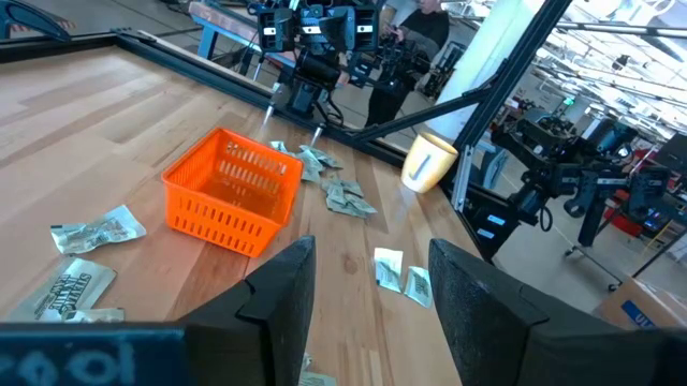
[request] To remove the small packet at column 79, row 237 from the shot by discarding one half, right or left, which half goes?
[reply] left
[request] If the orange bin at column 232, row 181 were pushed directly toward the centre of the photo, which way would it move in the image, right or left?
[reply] right
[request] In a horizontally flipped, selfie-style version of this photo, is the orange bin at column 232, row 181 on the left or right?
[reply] right
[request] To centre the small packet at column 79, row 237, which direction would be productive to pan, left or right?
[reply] left
